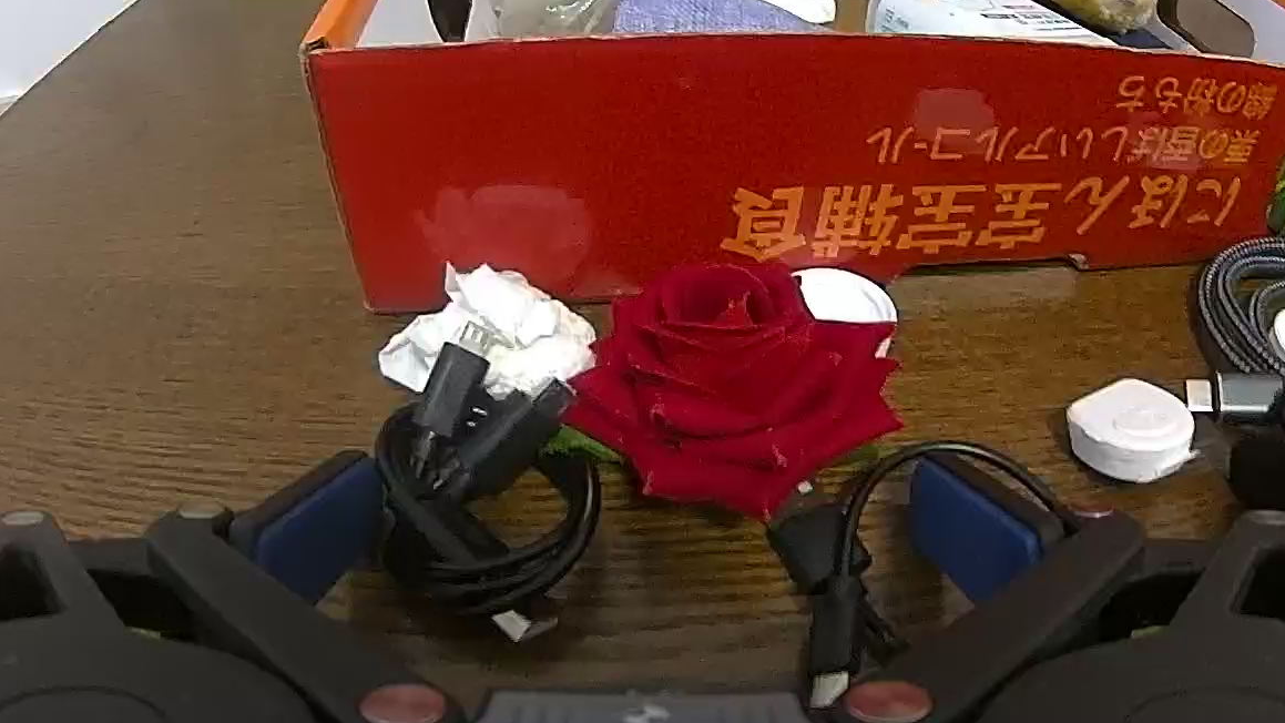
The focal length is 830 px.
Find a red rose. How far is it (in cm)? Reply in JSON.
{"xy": [720, 390], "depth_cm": 14.2}
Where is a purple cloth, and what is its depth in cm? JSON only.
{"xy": [658, 0], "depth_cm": 28.5}
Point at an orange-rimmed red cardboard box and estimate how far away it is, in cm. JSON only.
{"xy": [584, 165], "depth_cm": 17.4}
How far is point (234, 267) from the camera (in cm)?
21.7
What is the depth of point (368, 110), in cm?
16.0
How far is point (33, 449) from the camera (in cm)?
16.0
